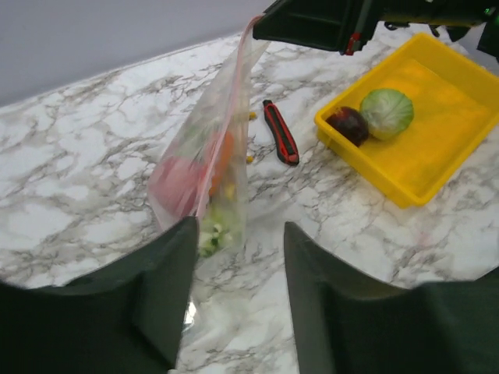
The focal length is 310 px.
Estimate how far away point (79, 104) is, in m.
0.637
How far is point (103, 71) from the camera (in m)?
0.679
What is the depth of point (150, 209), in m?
0.541
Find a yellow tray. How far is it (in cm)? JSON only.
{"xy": [453, 93], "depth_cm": 68.3}
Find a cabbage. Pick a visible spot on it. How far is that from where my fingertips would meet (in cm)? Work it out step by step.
Where the fingertips would meet: pixel (238, 229), depth ~ 14.9 cm
Cabbage: pixel (387, 109), depth ~ 55.6 cm
Forward = object depth - fingertip depth = 55.6 - 14.9 = 40.7 cm
Right of the fingertips ~ 25.4 cm
Down from the fingertips ~ -16.8 cm
Distance = sqrt(forward**2 + right**2 + down**2) = sqrt(40.7**2 + 25.4**2 + (-16.8)**2) = 50.8 cm
